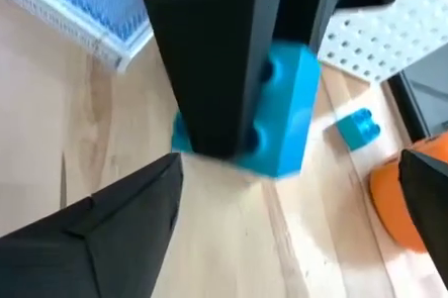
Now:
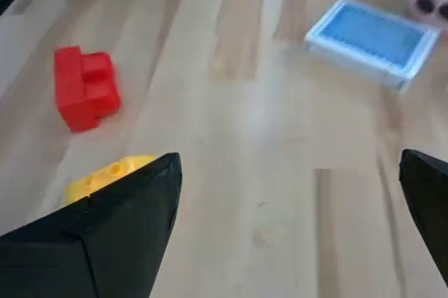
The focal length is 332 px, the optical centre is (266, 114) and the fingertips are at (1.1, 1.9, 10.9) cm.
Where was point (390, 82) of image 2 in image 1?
[104, 54]
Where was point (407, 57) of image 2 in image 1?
[129, 28]
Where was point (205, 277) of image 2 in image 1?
out of view
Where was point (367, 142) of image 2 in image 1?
[55, 140]
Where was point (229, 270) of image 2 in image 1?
out of view
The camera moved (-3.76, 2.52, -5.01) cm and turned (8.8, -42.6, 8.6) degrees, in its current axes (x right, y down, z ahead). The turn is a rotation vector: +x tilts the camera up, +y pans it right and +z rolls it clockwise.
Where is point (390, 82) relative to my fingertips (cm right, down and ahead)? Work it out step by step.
Same point in image 1: (104, 54)
Lens distortion: small
Corrected for the turn = (104, 54) rotated by (-8.8, 42.6, -8.6) degrees = (362, 114)
Parallax in y = 114 − 82 = 32 px
Pixels from centre = 114 − 114 = 0 px
Depth = (focal length × move down − pixels from centre × move ahead) / parallax = (332 × 2.52 − 0 × (-5.01)) / 32 = (836.64 − 0) / 32 = 836.64 / 32 = 26.1 cm
Right of the camera = (x − centre x) × depth / focal length = (390 − 266) × 26.1 / 332 = 9.7 cm
Down from the camera = (y − centre y) × depth / focal length = (82 − 114) × 26.1 / 332 = -2.5 cm
From the fingertips = (right, down, depth) − fingertips = (9.7, -2.5, 26.1) − (1.1, 1.9, 10.9) = (8.6, -4.4, 15.2) cm
Would the fingertips close on that exact spot? no
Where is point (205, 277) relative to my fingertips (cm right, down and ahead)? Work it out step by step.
Same point in image 1: out of view, so can't triangulate
Depth by eye ≈ 18.4 cm
Right of the camera = (x − centre x) × depth / focal length = (205 − 266) × 18.4 / 332 = -3.4 cm
Down from the camera = (y − centre y) × depth / focal length = (277 − 114) × 18.4 / 332 = 9.0 cm
From the fingertips = (right, down, depth) − fingertips = (-3.4, 9.0, 18.4) − (1.1, 1.9, 10.9) = (-4.5, 7.1, 7.5) cm
Would the fingertips close on that exact spot? no
